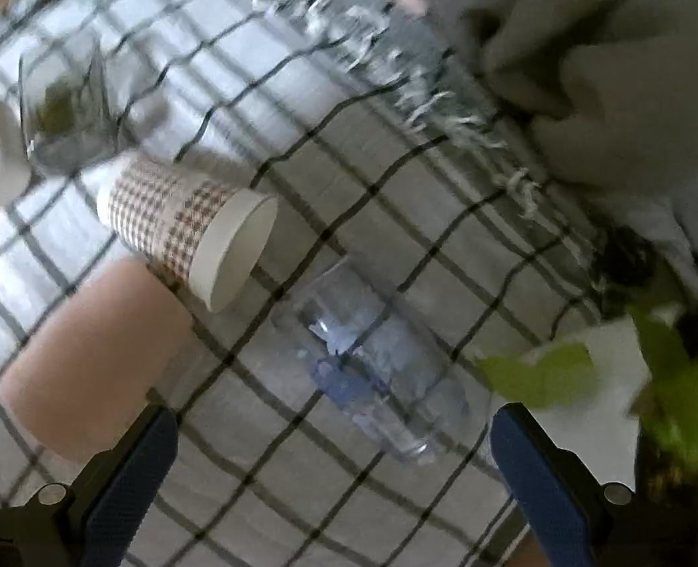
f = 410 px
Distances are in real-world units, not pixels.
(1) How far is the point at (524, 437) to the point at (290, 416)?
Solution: 18.6 cm
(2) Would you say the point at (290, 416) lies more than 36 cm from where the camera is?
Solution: nope
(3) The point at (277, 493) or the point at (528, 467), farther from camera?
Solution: the point at (277, 493)
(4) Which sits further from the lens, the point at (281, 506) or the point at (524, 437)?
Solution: the point at (281, 506)
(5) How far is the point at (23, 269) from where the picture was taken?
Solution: 21.6 cm
